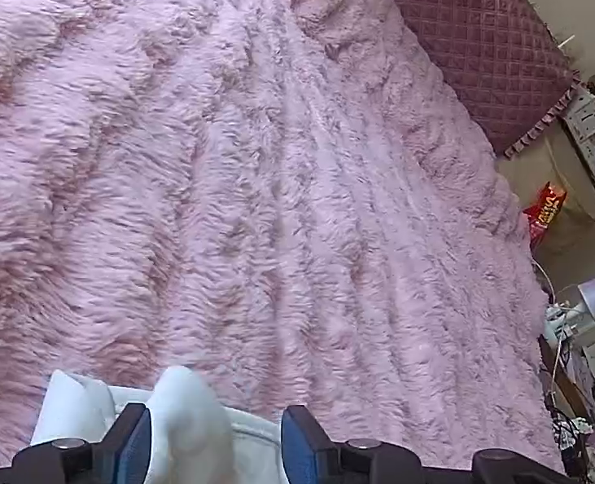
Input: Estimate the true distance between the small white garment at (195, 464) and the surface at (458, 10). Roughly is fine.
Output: Just about 1646mm.
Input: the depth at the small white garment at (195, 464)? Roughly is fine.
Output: Approximately 223mm.
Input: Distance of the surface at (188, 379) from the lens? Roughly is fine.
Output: Depth: 229mm.
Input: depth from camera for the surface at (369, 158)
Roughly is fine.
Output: Depth: 949mm.
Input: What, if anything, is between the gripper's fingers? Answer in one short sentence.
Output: A piece of white fabric, possibly a garment, is between the gripper's fingers.
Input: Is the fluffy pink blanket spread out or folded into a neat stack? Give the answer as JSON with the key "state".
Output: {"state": "spread out"}
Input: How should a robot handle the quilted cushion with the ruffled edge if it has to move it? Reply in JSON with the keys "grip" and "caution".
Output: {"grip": "pinch a thick part of the cushion firmly", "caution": "avoid pulling on the ruffled trim"}
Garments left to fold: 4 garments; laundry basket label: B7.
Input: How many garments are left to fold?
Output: 4 garments
